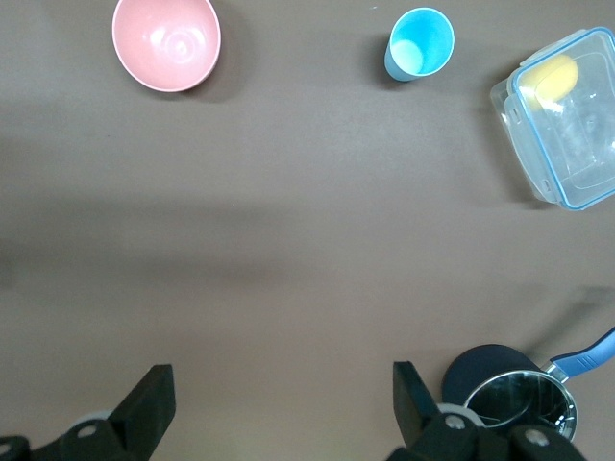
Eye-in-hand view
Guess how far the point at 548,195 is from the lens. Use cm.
Roughly 49.9 cm from the viewpoint.
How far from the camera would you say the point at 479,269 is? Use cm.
About 57.4 cm from the camera.
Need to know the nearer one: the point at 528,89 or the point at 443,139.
The closer one is the point at 528,89.
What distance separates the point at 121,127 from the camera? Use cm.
The point at 121,127 sits about 52.8 cm away.
